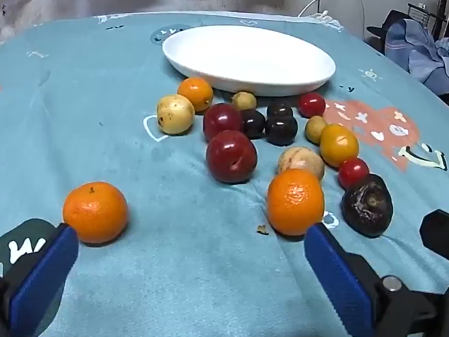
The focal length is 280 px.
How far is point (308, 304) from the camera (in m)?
0.133
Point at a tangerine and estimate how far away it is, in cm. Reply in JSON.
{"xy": [95, 208], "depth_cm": 16.3}
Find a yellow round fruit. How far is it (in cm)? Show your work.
Pixel: (176, 111)
Edges: (175, 94), (175, 134)
Apparent span = 134 - 94 = 40 px
Physical span ~ 3.8 cm
Depth = focal length * physical span / apparent span = 280 * 3.8 / 40 = 26.6 cm
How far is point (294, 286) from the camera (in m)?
0.142
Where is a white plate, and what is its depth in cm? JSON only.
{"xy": [264, 62], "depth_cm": 41.6}
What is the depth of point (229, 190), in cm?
21.3
